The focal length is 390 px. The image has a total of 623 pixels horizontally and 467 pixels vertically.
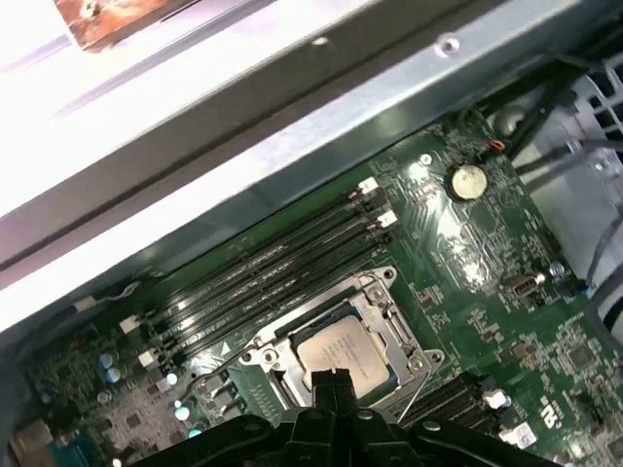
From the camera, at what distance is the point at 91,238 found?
0.072 metres

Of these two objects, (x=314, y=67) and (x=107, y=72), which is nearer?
(x=314, y=67)

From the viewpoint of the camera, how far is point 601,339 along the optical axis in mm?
225

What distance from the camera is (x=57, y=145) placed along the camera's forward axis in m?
0.243

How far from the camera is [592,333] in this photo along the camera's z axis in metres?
0.225

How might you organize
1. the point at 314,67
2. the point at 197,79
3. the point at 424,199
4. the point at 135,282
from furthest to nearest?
1. the point at 197,79
2. the point at 424,199
3. the point at 135,282
4. the point at 314,67

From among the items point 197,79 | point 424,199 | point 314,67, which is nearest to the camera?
point 314,67

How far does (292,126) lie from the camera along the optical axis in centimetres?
7.3

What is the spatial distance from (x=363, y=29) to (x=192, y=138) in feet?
0.125

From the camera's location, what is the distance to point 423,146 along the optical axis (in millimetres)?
225

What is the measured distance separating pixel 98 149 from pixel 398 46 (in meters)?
0.229

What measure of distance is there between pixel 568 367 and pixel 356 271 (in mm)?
138

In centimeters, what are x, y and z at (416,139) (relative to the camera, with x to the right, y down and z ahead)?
(6.2, -5.7, 22.5)

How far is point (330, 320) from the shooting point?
0.217m

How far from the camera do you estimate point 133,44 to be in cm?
24.4

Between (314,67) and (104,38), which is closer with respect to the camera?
(314,67)

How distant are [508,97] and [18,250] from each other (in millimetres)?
264

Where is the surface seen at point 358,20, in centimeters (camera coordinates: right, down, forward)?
(0.9, -4.1, 7.2)

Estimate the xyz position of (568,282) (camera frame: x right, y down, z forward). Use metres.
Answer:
(0.153, 0.027, 0.225)

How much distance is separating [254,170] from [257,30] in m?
0.213

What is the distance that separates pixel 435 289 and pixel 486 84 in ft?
0.384

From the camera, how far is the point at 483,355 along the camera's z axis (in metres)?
0.224

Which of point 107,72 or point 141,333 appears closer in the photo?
point 141,333
